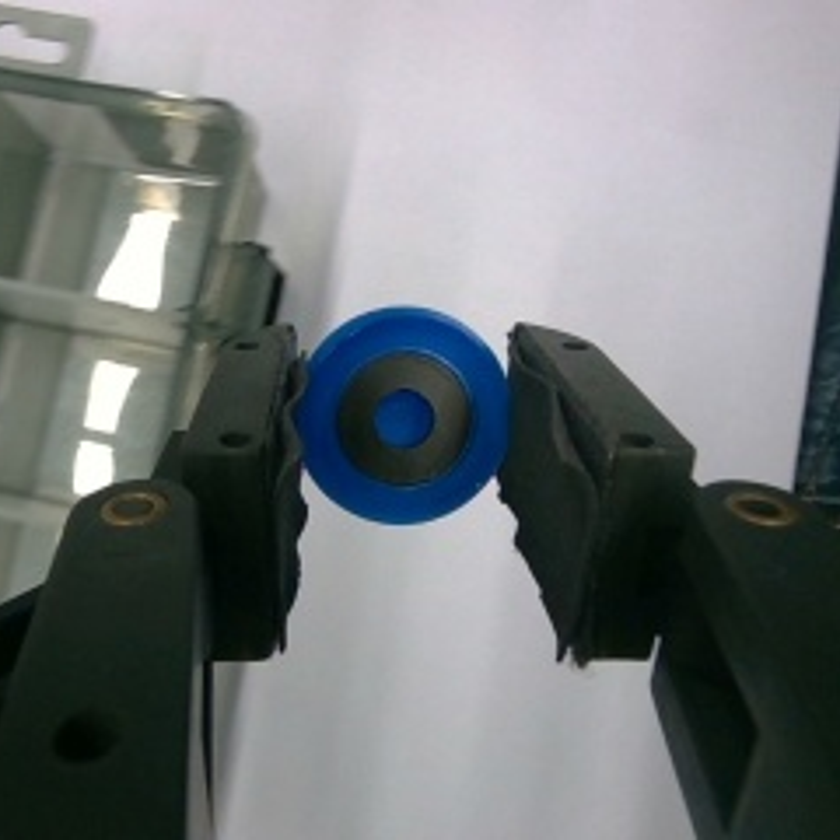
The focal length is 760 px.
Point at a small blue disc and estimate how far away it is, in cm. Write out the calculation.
Location: (400, 414)
Endpoints: (402, 309), (402, 523)
Size in pixels = 523 - 309 = 214 px
Physical size ≈ 2.6 cm
Depth = focal length · physical size / size in pixels = 760 · 2.6 / 214 = 9.2 cm
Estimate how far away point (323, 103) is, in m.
0.209
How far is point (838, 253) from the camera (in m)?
0.245
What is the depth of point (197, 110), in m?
0.169
